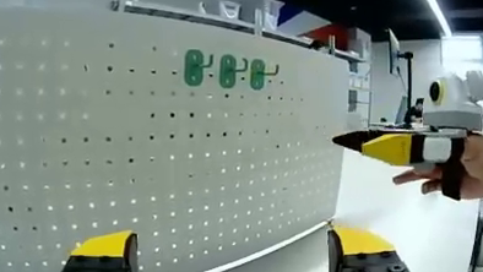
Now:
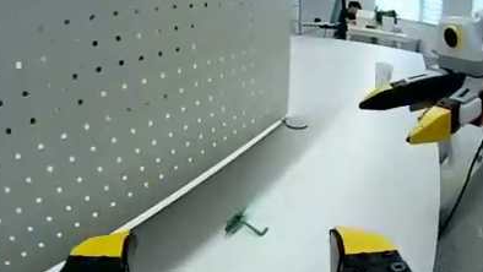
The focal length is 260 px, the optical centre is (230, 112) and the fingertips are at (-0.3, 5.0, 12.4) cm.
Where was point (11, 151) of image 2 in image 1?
[63, 180]
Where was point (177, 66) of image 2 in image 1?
[236, 164]
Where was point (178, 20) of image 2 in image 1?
[242, 125]
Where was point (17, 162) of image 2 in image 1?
[66, 190]
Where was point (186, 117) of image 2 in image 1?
[238, 208]
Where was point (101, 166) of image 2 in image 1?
[137, 218]
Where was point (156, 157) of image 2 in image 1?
[204, 234]
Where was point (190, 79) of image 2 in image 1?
[246, 176]
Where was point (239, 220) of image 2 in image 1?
out of view
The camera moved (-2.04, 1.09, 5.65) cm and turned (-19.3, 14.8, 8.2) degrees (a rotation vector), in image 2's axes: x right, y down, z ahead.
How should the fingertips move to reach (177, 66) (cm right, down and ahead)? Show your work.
In image 1: (236, 164)
Lens distortion: too large to triangulate
Depth by eye ≈ 30.3 cm
Right of the camera ≈ -6.4 cm
Down from the camera ≈ -5.5 cm
From the fingertips = (right, down, depth) - fingertips = (-6.4, -5.5, 30.3) - (-0.3, 5.0, 12.4) = (-6.1, -10.5, 17.9) cm
Between the fingers? no
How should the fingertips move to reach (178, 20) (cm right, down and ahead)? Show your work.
In image 1: (242, 125)
Lens distortion: too large to triangulate
Depth by eye ≈ 28.6 cm
Right of the camera ≈ -6.1 cm
Down from the camera ≈ -10.8 cm
From the fingertips = (right, down, depth) - fingertips = (-6.1, -10.8, 28.6) - (-0.3, 5.0, 12.4) = (-5.8, -15.8, 16.2) cm
Between the fingers? no
